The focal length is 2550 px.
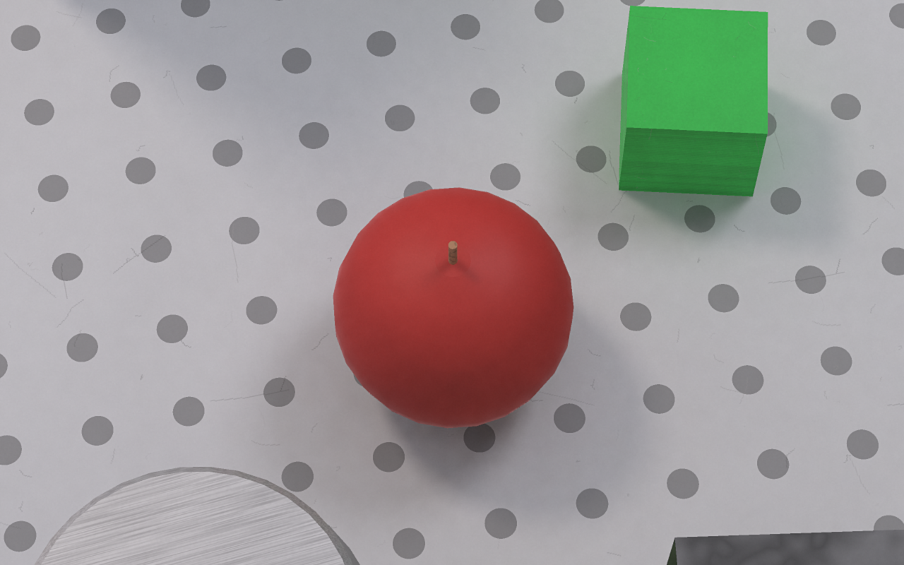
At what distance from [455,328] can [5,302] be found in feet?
0.505

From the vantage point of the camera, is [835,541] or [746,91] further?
[746,91]

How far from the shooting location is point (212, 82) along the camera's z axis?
811 mm

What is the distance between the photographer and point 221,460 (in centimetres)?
75.8

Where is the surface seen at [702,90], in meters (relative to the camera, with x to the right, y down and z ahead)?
(0.075, -0.057, 0.762)

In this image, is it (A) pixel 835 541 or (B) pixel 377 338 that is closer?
(A) pixel 835 541

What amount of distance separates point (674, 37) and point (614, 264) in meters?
0.072

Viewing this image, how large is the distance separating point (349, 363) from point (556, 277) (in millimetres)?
65

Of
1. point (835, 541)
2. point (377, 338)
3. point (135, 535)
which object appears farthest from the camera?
point (377, 338)

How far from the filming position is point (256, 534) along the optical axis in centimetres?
60.3

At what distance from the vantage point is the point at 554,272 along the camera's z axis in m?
0.726

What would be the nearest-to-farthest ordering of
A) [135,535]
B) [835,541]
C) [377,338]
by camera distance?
[835,541], [135,535], [377,338]

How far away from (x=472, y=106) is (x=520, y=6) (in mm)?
40

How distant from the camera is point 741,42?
769 mm

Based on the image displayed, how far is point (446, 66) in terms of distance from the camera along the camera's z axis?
0.813 metres

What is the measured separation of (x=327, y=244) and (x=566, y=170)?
7.9cm

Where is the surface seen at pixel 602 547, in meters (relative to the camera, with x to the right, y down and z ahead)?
(0.044, 0.078, 0.746)

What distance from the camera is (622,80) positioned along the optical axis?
0.805m

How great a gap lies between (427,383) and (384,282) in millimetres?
31

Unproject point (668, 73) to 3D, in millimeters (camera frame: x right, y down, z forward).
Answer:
(65, -62, 764)

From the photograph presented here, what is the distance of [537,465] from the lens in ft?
2.484

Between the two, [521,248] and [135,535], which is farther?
[521,248]

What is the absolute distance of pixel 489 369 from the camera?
715mm
